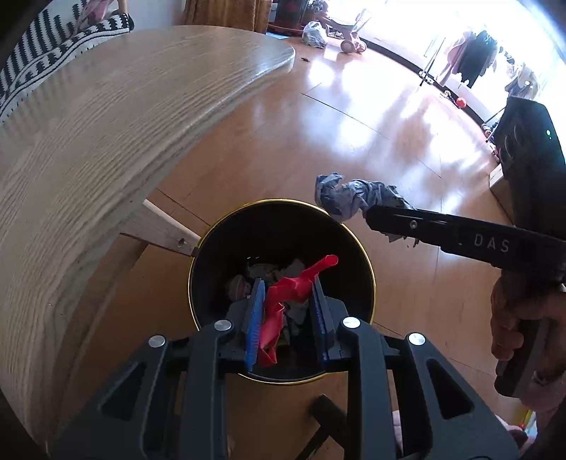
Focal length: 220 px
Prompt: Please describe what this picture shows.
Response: Two black grippers hold crumpled scraps near an open black bin on a shiny floor, beside a light wooden table.

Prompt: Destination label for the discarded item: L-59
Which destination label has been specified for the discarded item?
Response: L-59

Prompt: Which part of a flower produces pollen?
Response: The anther

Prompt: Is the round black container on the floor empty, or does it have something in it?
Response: It has something in it

Prompt: Need depth of the red scrap at <290, 288> from the camera. (Unit: mm)
Response: 109 mm

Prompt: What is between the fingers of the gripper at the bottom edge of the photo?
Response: A crumpled red scrap

